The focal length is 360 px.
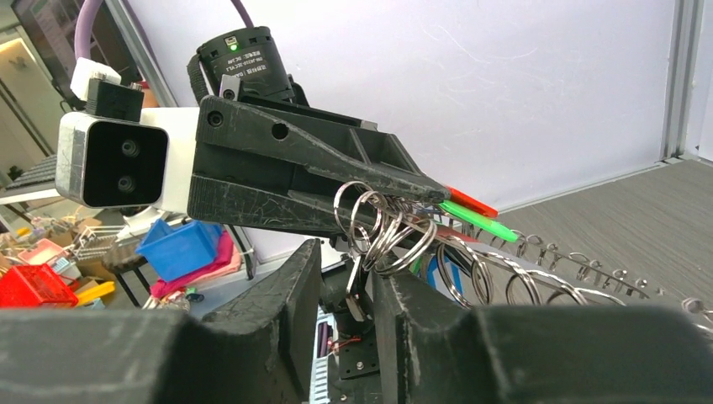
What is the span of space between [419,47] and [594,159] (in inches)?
19.24

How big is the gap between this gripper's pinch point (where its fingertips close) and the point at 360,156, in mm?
45

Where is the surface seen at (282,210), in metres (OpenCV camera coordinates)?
(-0.032, 0.002, 0.165)

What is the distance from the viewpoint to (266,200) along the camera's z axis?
167 millimetres

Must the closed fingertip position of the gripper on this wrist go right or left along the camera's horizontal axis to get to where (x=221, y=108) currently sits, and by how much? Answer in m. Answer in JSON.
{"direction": "left", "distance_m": 0.056}

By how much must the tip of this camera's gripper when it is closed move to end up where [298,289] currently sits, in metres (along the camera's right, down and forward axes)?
(-0.011, 0.003, -0.056)

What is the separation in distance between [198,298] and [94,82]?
785 millimetres

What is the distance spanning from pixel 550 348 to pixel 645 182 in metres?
0.913

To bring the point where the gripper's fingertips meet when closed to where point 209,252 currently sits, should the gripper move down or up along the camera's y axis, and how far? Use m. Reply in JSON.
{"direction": "down", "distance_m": 0.095}

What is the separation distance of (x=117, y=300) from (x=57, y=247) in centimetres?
87.0

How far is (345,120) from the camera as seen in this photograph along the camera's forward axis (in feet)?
0.675

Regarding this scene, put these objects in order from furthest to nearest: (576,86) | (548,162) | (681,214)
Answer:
(548,162), (576,86), (681,214)

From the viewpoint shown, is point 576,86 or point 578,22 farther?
point 576,86

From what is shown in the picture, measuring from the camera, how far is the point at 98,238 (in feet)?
10.810

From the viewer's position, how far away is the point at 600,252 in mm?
608

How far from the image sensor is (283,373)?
71 mm

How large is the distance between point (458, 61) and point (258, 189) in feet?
2.199

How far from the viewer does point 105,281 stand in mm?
3053

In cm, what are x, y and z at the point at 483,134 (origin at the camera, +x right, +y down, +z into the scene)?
(28.7, -15.9, 79.4)

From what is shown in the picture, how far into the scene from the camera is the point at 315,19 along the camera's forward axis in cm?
67.7

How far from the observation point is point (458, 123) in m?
0.780

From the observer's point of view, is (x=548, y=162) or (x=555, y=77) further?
(x=548, y=162)

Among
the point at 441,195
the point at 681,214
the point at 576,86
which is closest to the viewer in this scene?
the point at 441,195

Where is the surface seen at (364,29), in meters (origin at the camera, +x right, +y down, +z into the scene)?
(0.024, -0.336, 0.689)

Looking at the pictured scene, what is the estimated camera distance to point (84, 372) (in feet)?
0.101

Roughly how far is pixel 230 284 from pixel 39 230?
3708 mm
